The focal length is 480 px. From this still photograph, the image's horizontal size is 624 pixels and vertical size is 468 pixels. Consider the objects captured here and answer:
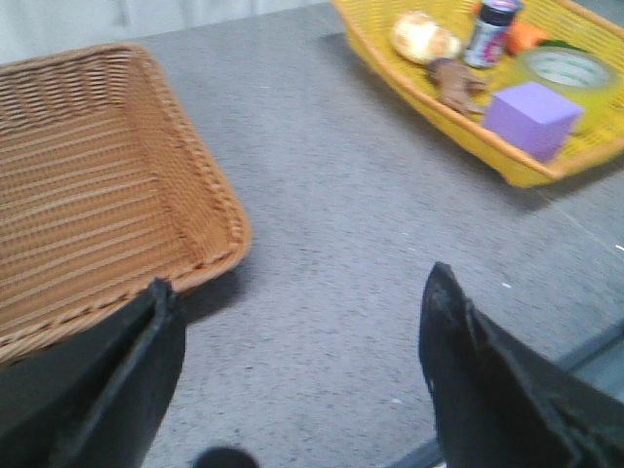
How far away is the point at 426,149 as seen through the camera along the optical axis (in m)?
0.507

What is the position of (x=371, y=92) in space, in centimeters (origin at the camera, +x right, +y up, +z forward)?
(7.2, 14.7, 58.5)

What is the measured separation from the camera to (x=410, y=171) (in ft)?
1.585

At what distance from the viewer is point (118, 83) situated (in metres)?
0.519

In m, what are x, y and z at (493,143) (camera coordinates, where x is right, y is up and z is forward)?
(0.157, 0.059, 0.415)

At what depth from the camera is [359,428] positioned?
30.4cm

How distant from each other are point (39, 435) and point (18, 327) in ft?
1.068

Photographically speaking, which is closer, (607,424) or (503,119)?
(607,424)

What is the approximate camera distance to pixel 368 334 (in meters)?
0.352

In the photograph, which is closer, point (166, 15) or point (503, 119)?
point (503, 119)

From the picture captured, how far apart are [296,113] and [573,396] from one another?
1.659 ft

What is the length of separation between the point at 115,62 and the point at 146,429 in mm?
497

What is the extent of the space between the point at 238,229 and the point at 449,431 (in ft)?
0.835

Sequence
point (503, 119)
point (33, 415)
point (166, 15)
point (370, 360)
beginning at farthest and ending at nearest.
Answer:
1. point (166, 15)
2. point (503, 119)
3. point (370, 360)
4. point (33, 415)

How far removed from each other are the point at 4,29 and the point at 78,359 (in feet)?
2.156

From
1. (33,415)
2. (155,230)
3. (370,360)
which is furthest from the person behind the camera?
(155,230)

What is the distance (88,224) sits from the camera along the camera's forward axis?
0.402 m

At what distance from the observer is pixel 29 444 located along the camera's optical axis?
61mm

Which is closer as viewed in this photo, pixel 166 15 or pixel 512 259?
pixel 512 259

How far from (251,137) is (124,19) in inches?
11.34

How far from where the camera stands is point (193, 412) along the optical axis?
310 mm

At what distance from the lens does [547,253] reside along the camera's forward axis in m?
0.411

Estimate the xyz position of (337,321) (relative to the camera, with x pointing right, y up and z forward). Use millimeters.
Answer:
(19, -82, 359)
